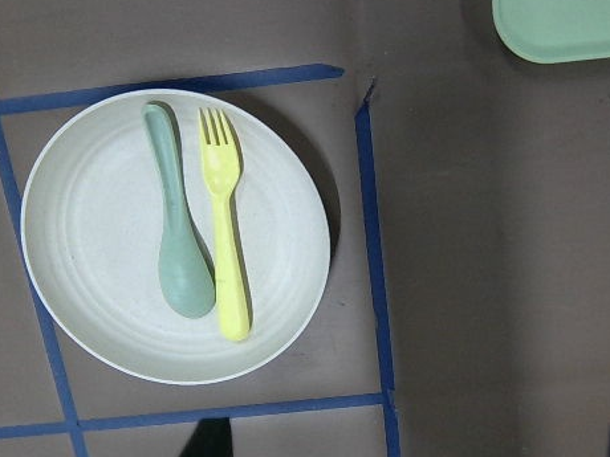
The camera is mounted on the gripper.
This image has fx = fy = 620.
Please give distance of the pale-yellow fork at (x=226, y=228) from point (x=562, y=41). [cm] A rough figure will do.

~25 cm

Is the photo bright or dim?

The photo is somewhat dim, with soft shadows around the objects.

How much distance separates the camera from point (x=586, y=293)? [cm] A rough figure will do.

~42 cm

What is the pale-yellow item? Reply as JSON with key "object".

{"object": "fork"}

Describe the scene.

A round whitish plate holding a grey-green spoon and a pale-yellow fork sits on a grey-brown surface marked with blue tape. Part of a light-green object shows at the top right corner.

What depth does the camera see point (x=40, y=277) at? [cm] A rough figure will do.

~43 cm

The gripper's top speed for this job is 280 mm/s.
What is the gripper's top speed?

The gripper's top speed is 280 mm/s.

